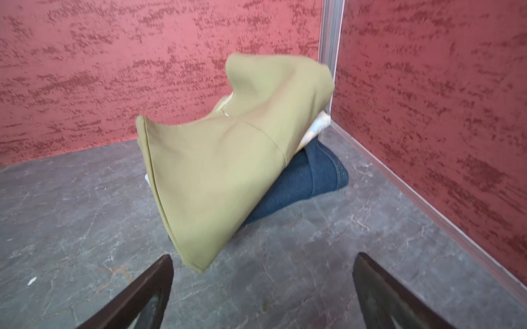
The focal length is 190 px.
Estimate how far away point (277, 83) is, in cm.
21.9
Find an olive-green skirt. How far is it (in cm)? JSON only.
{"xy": [228, 159], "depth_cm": 17.6}
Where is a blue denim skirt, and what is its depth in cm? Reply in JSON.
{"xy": [308, 176], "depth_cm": 22.1}
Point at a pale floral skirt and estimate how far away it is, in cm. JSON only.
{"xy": [316, 130], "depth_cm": 24.0}
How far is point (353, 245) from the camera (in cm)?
19.7
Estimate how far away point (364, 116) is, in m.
0.378
